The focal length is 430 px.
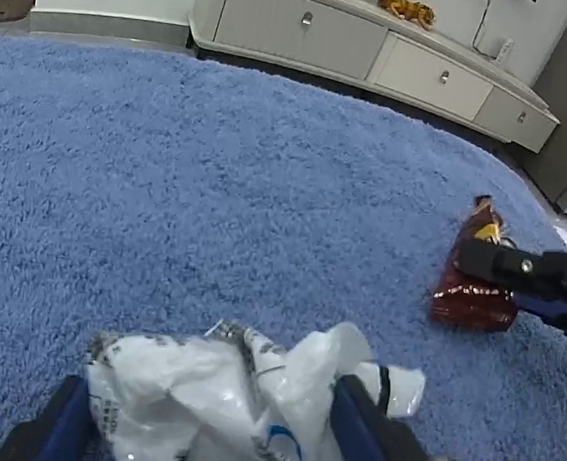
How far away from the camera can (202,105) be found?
0.739 ft

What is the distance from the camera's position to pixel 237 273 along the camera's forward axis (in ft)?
0.49

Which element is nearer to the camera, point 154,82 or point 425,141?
point 154,82

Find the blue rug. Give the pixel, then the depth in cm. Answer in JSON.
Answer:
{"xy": [80, 217], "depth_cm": 14.0}

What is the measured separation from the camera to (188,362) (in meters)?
0.10

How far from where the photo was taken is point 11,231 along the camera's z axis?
12.4cm

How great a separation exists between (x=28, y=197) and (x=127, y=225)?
4.0cm

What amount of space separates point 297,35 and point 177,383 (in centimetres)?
141.1

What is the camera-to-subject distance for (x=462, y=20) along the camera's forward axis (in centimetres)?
167.3

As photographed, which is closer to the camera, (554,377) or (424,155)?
(554,377)

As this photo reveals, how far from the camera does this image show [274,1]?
3.989ft

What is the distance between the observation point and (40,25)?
1.29 m

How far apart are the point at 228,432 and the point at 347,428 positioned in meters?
0.03

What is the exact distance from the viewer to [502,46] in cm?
179.3

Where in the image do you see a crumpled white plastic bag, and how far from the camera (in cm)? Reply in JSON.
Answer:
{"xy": [219, 425], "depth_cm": 9.0}

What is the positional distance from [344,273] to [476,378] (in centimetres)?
7.2

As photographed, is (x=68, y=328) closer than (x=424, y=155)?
Yes

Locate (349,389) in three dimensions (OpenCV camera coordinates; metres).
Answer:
(0.017, 0.039, 0.101)

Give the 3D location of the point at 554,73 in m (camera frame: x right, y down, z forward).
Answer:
(1.513, -0.874, 1.873)
